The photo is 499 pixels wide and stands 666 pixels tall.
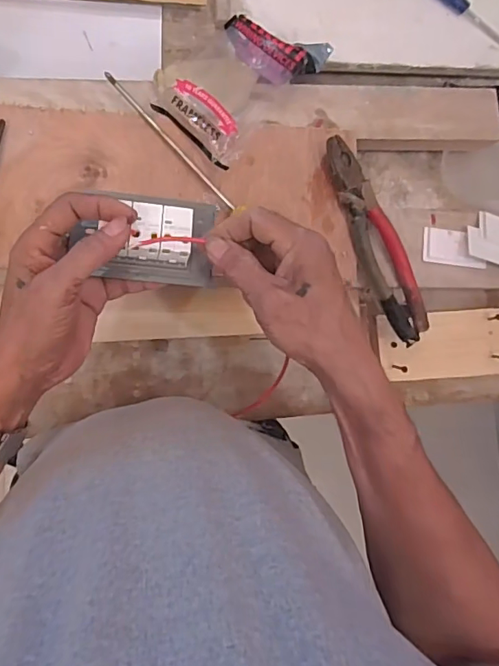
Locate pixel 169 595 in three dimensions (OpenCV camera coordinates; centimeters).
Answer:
(-4.1, 12.8, 26.5)

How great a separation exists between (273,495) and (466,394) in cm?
38.7

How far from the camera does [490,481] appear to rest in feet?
5.590

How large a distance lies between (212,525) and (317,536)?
8.9 centimetres

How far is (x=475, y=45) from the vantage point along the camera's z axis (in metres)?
0.605

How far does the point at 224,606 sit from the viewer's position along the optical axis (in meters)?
0.257

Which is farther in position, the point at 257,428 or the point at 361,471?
the point at 257,428

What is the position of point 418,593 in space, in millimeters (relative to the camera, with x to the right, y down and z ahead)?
(119, 183, 397)

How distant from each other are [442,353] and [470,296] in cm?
9.5

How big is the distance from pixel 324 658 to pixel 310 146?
44.5 centimetres

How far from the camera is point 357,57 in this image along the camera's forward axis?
573 millimetres

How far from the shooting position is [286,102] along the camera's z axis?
21.16 inches

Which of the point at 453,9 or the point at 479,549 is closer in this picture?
the point at 479,549

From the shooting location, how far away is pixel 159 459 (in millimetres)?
349

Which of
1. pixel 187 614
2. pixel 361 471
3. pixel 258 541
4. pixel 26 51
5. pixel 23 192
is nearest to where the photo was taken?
pixel 187 614

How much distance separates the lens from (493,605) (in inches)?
15.25

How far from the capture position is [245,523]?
12.47 inches

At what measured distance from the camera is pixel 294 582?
0.938 feet

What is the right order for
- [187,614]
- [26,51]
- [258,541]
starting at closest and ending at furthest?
[187,614], [258,541], [26,51]

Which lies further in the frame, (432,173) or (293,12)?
(432,173)

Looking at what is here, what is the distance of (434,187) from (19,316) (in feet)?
1.718

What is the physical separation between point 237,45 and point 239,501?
46.9 cm

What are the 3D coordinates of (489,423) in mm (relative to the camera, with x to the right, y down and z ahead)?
(744, 269, 1672)
